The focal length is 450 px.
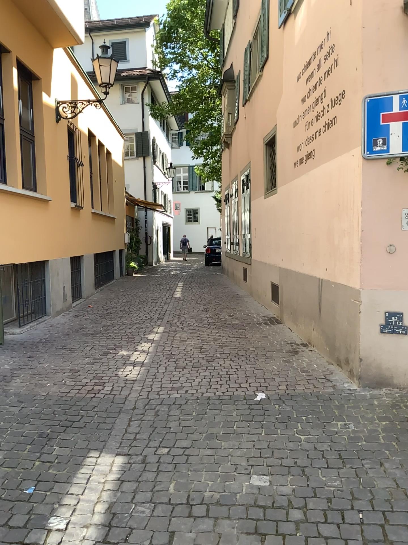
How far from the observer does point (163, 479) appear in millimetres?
2771

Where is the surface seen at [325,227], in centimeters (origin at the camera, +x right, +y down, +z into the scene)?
(130, -46, 489)

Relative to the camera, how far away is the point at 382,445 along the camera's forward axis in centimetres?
305

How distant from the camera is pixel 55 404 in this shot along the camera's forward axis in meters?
3.94

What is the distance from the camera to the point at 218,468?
2865 mm

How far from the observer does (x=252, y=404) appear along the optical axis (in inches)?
154

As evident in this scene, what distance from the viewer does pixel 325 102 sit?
4.80 metres

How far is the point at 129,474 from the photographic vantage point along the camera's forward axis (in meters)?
2.84

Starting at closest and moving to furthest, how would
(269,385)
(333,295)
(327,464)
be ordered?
1. (327,464)
2. (269,385)
3. (333,295)

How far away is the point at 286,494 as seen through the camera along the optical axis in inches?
101

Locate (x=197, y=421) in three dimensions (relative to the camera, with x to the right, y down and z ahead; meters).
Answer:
(-0.06, 1.19, 3.59)

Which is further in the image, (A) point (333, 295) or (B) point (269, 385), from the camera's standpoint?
(A) point (333, 295)

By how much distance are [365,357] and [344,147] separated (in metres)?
2.01

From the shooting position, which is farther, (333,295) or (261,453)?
(333,295)

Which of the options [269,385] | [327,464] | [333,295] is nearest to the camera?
[327,464]

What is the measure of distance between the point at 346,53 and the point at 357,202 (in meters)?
1.39

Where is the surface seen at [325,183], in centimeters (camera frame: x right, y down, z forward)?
(128, -94, 483)

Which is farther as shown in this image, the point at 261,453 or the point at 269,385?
the point at 269,385

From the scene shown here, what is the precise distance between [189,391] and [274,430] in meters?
1.11

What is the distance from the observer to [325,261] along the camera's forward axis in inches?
194

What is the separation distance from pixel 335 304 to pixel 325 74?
8.01 feet

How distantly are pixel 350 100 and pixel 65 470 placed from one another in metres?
3.83

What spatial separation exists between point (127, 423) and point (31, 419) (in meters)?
0.77
